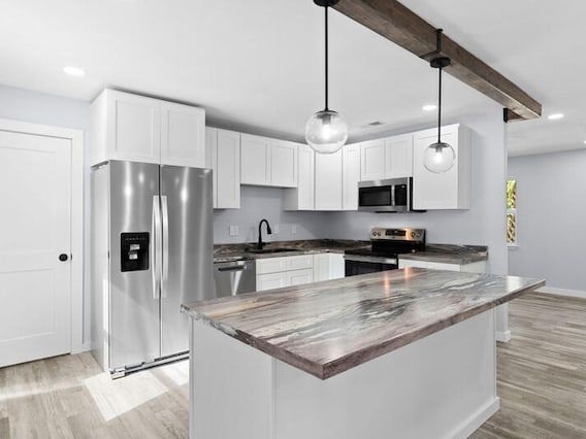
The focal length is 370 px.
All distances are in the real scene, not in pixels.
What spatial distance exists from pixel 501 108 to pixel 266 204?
2.99 metres

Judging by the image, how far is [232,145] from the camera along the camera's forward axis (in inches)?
169

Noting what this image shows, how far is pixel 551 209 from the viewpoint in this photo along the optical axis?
20.4 feet

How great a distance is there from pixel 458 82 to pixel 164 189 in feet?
8.92

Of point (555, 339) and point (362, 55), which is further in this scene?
point (555, 339)

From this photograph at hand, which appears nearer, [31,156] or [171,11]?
[171,11]

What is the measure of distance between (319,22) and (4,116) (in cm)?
288

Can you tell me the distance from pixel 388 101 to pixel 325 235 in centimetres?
264

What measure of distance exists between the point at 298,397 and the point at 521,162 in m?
6.78

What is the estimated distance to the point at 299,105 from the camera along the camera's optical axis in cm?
378

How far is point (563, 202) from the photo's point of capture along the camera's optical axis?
6083 millimetres

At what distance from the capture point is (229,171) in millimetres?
4276

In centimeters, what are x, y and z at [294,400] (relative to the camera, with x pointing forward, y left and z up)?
(139, -1, -68)

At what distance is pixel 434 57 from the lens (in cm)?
232

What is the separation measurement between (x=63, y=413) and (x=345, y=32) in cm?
308

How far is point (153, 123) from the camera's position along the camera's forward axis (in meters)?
3.40

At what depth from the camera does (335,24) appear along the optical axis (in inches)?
86.4

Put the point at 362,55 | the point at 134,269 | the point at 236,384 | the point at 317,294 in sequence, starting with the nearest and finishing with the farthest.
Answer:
1. the point at 236,384
2. the point at 317,294
3. the point at 362,55
4. the point at 134,269

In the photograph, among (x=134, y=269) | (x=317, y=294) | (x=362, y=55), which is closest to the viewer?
(x=317, y=294)

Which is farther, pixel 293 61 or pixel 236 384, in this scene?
pixel 293 61

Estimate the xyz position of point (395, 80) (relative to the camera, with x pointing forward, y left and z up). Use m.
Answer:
(3.09, -0.86, 1.16)

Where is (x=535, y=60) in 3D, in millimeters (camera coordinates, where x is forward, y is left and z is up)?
(2705, -1791, 1175)

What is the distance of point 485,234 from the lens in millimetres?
4107
